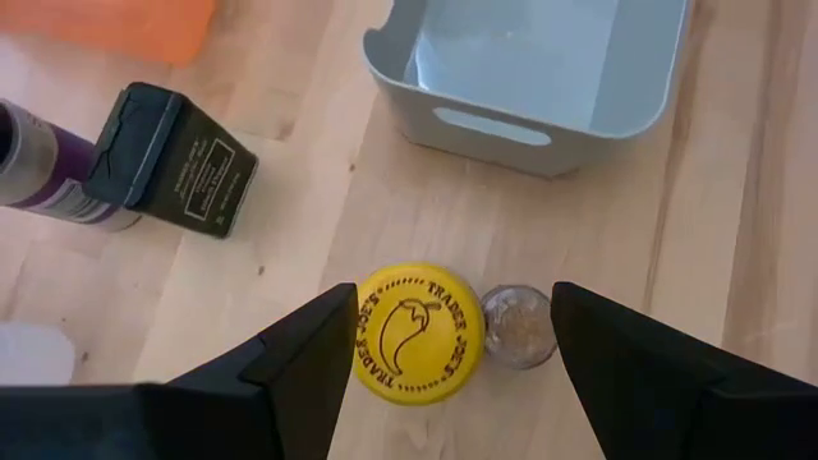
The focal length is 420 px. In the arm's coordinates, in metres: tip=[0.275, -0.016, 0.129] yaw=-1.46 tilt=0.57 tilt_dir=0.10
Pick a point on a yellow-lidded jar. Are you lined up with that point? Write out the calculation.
Yellow-lidded jar: at (416, 334)
Spot straight below the gripper: (442, 310)
Gap right in the picture: about -0.009 m
Gap up in the picture: about -0.007 m
Picture right, in the arm's axes = (cos(yaw), sin(yaw)) = (cos(-1.46), sin(-1.46)) = (0.111, -0.994)
Picture up, in the arm's axes = (-sin(yaw), cos(yaw)) = (0.994, 0.111)
Move = gap right * picture right + gap up * picture up = -0.009 * (0.111, -0.994) + (-0.007) * (0.994, 0.111) = (-0.008, 0.008) m
New position = tip + move = (0.275, -0.016) + (-0.008, 0.008) = (0.267, -0.008) m
Length of the move = sqrt((-0.008)^2 + 0.008^2) = 0.011 m
Lined up (within 0.02 m)? 0.011 < 0.02, so yes
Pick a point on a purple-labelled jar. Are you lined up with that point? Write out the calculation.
Purple-labelled jar: at (46, 174)
Spot straight below the gripper: (442, 310)
Gap right in the picture: about -0.181 m
Gap up in the picture: about 0.063 m
Picture right, in the arm's axes = (cos(yaw), sin(yaw)) = (cos(-1.46), sin(-1.46)) = (0.111, -0.994)
Picture up, in the arm's axes = (-sin(yaw), cos(yaw)) = (0.994, 0.111)
Move = gap right * picture right + gap up * picture up = -0.181 * (0.111, -0.994) + 0.063 * (0.994, 0.111) = (0.043, 0.187) m
New position = tip + move = (0.275, -0.016) + (0.043, 0.187) = (0.318, 0.171) m
Length of the move = sqrt(0.043^2 + 0.187^2) = 0.192 m
Lined up (within 0.02 m)? 0.192 >= 0.02, so no
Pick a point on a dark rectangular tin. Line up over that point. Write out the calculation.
Dark rectangular tin: at (177, 159)
Spot straight below the gripper: (442, 310)
Gap right in the picture: about -0.118 m
Gap up in the picture: about 0.069 m
Picture right, in the arm's axes = (cos(yaw), sin(yaw)) = (cos(-1.46), sin(-1.46)) = (0.111, -0.994)
Picture up, in the arm's axes = (-sin(yaw), cos(yaw)) = (0.994, 0.111)
Move = gap right * picture right + gap up * picture up = -0.118 * (0.111, -0.994) + 0.069 * (0.994, 0.111) = (0.055, 0.125) m
New position = tip + move = (0.275, -0.016) + (0.055, 0.125) = (0.330, 0.109) m
Length of the move = sqrt(0.055^2 + 0.125^2) = 0.137 m
Lined up before the move (within 0.02 m)? 0.137 >= 0.02, so no
